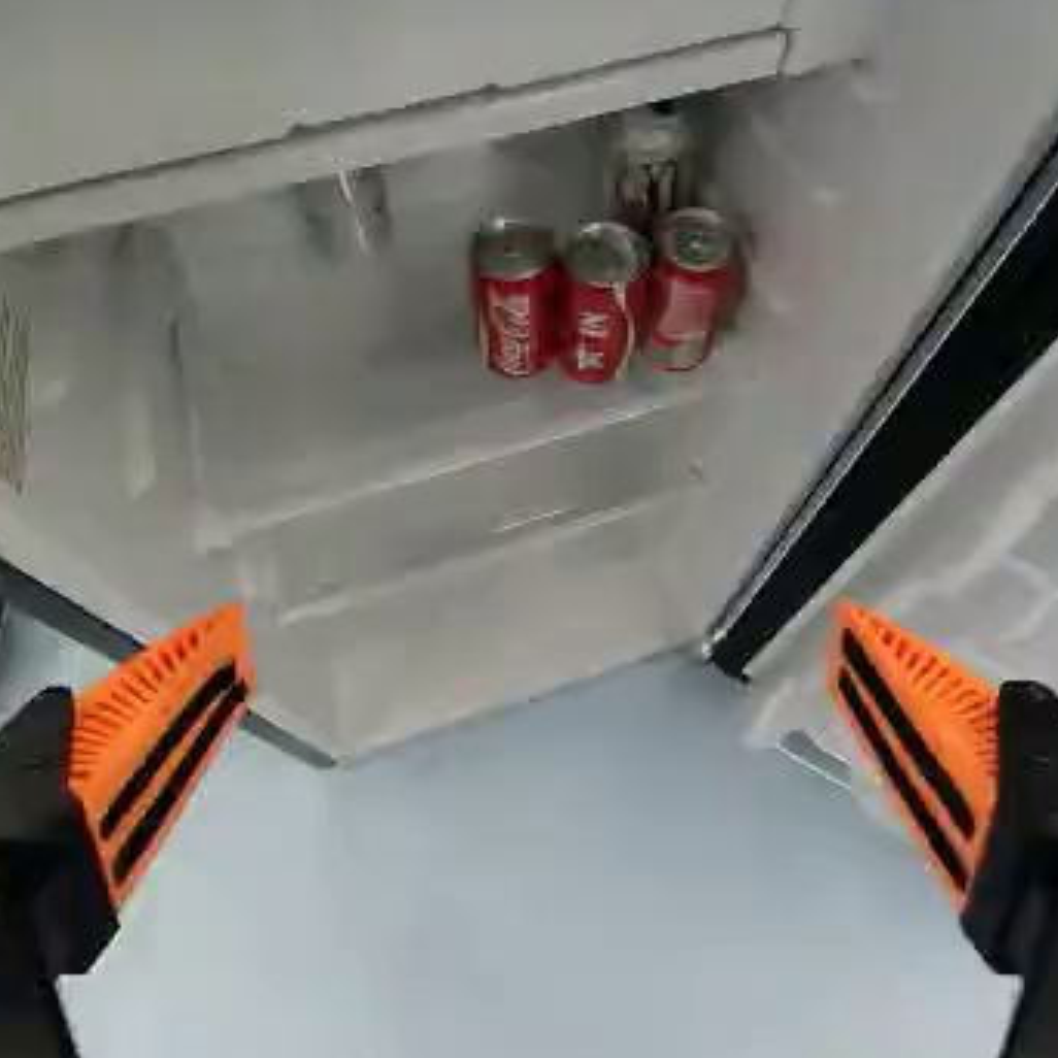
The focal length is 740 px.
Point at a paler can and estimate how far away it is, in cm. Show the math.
Location: (604, 320)
Edge pixels: (602, 382), (607, 225)
Span in the image = √((607 - 602)² + (382 - 225)²) = 157 px
Actual span ≈ 9.8 cm
Distance = focal length · actual span / span in the image = 740 · 9.8 / 157 = 46.2 cm
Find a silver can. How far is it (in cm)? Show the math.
Location: (651, 153)
Edge pixels: (607, 170), (694, 170)
Span in the image = 694 - 607 = 87 px
Actual span ≈ 5.4 cm
Distance = focal length · actual span / span in the image = 740 · 5.4 / 87 = 45.9 cm
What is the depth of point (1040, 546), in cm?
31.8
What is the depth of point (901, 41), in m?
0.308
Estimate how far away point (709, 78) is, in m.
0.317
